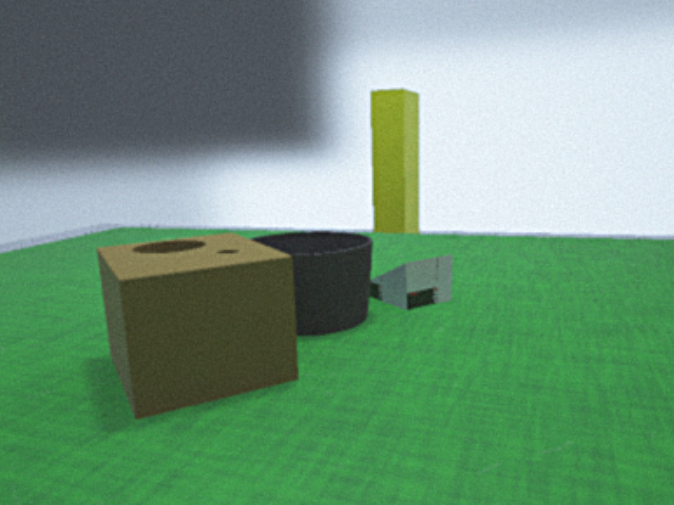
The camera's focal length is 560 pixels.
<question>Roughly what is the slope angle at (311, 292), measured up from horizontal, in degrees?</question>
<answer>85</answer>
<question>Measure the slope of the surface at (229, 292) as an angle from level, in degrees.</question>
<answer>90</answer>
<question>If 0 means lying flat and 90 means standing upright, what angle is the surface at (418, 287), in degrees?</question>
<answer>90</answer>
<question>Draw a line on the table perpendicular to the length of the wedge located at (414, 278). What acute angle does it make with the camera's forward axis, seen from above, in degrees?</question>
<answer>58</answer>
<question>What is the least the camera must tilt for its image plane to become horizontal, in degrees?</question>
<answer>79</answer>
